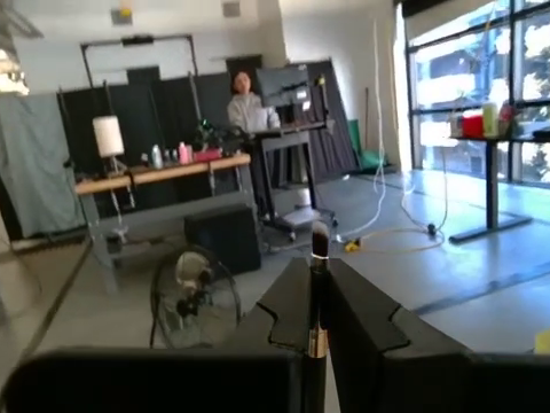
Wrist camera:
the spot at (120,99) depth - 3885mm
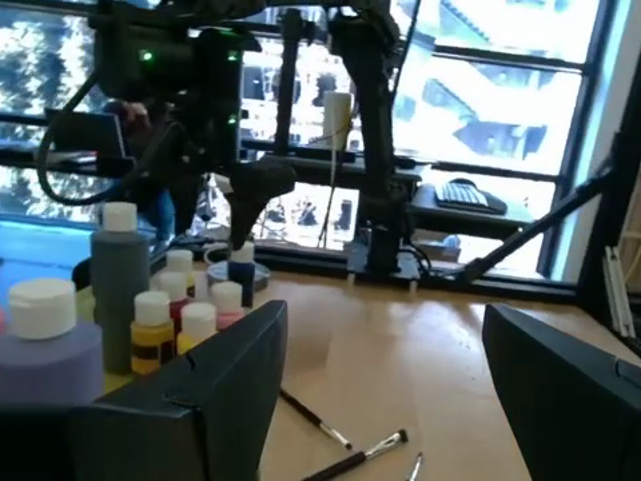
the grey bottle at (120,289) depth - 404mm
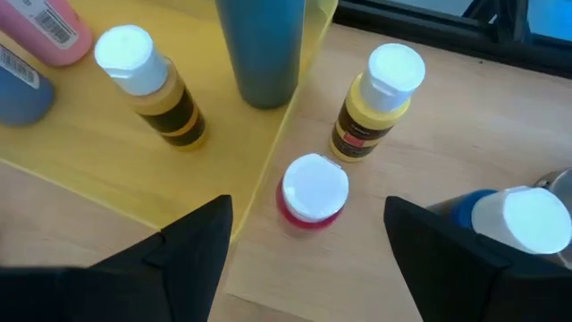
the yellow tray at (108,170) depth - 221mm
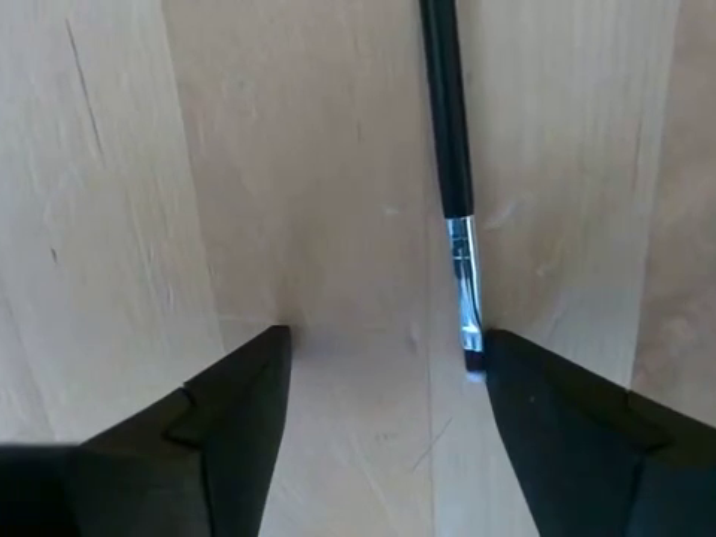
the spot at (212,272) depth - 101mm
